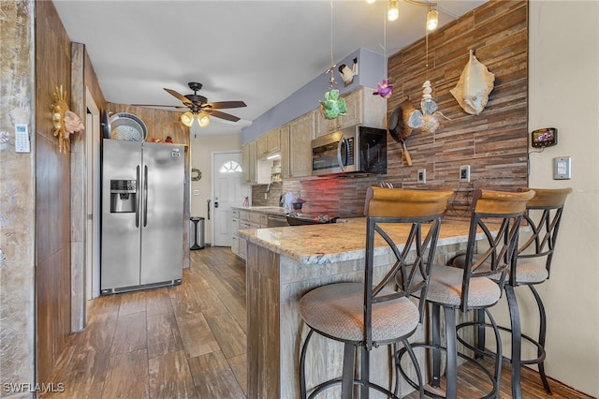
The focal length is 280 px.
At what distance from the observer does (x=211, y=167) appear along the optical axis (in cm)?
612

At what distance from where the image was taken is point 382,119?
2664 mm

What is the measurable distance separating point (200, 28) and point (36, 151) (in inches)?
58.4

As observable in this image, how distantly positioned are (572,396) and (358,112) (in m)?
2.39

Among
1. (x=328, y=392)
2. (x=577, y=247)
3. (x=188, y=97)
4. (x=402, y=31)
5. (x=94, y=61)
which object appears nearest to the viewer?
(x=328, y=392)

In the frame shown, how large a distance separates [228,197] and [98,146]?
300cm

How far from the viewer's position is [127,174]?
128 inches

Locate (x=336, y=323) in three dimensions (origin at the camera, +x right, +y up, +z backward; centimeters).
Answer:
(13, -44, -97)

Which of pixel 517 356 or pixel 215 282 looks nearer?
pixel 517 356

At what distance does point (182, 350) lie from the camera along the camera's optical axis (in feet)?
6.74

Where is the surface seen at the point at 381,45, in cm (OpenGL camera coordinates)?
(74, 139, -248)

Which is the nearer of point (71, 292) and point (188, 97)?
point (71, 292)

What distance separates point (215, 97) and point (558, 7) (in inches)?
136

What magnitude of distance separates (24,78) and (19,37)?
21 cm

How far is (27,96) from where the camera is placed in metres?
1.49

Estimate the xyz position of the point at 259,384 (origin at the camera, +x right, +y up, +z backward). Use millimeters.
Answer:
(-192, -894, -1333)

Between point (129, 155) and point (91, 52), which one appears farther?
point (129, 155)

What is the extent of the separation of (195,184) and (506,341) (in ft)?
19.2

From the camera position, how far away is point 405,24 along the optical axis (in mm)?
2193

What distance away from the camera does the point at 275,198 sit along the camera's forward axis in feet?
16.0

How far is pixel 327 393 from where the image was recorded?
1318mm

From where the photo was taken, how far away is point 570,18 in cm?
159

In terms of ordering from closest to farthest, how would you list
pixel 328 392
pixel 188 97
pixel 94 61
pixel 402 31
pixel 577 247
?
1. pixel 328 392
2. pixel 577 247
3. pixel 402 31
4. pixel 94 61
5. pixel 188 97
